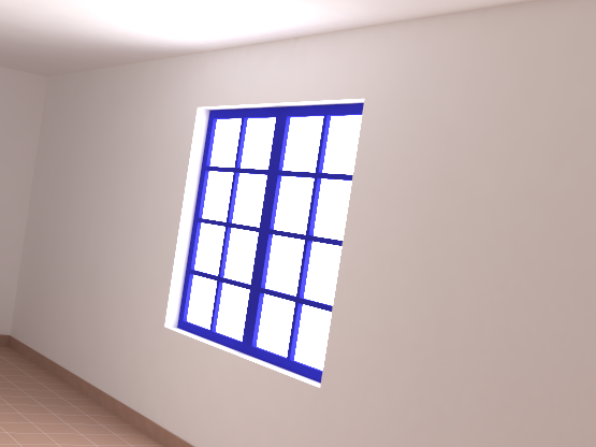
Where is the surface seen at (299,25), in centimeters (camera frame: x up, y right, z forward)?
(102, 0, 492)

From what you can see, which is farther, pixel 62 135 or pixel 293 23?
pixel 62 135

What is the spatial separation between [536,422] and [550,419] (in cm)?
7

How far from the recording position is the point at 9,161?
27.6 ft

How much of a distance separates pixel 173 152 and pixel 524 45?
2970mm

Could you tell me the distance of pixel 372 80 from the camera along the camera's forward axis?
467 centimetres

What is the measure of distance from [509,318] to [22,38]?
13.9 ft

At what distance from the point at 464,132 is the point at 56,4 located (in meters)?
2.47

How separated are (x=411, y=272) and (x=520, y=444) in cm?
92

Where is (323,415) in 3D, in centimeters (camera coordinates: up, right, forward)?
(-93, 12, 464)

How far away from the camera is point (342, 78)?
487 centimetres

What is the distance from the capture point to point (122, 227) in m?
6.82

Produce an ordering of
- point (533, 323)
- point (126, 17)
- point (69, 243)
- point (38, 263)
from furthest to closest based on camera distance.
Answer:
point (38, 263) → point (69, 243) → point (126, 17) → point (533, 323)

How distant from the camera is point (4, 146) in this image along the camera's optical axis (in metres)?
8.40

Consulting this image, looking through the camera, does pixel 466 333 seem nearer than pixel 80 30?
Yes

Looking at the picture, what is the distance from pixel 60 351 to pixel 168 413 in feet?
6.31

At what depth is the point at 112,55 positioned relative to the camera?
677 cm

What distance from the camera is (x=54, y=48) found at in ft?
22.4

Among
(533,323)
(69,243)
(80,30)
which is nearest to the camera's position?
(533,323)

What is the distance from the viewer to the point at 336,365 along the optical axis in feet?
15.1

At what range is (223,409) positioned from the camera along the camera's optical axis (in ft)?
17.7

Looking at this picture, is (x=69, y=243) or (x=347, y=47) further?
(x=69, y=243)

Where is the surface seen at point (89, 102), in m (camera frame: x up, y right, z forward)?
(0.98, -1.69, 7.65)
